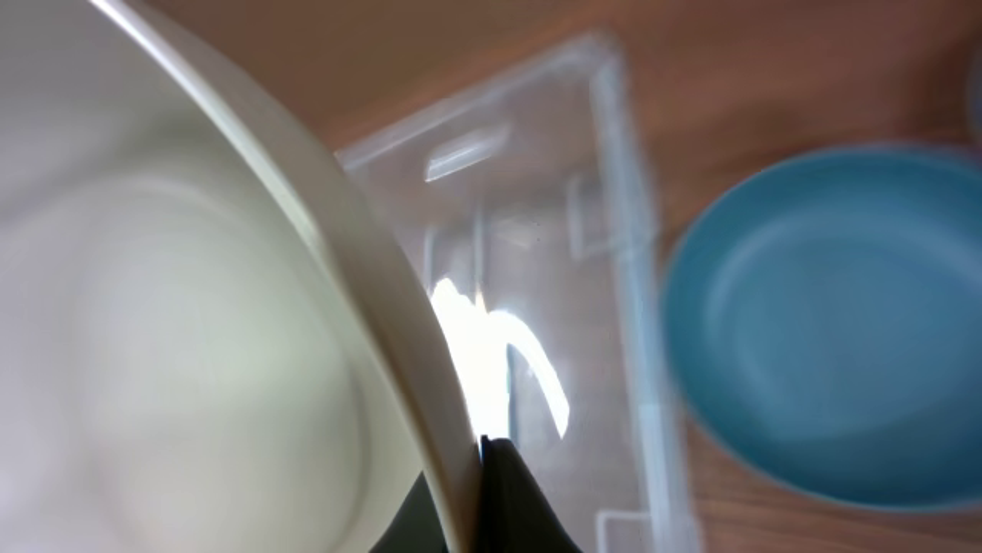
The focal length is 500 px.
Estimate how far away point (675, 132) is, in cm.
40.1
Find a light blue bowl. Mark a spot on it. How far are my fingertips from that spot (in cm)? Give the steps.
Where the fingertips would meet: pixel (485, 457), depth ≈ 9.5 cm
Light blue bowl: pixel (823, 306), depth ≈ 31.5 cm
Forward = object depth - fingertip depth = 31.5 - 9.5 = 22.0 cm
Right of the fingertips ≈ 21.5 cm
Down from the fingertips ≈ -1.5 cm
Straight-line distance = √(forward² + right² + down²) = √(22.0² + 21.5² + (-1.5)²) = 30.8 cm
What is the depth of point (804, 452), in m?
0.299
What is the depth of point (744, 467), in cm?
31.5
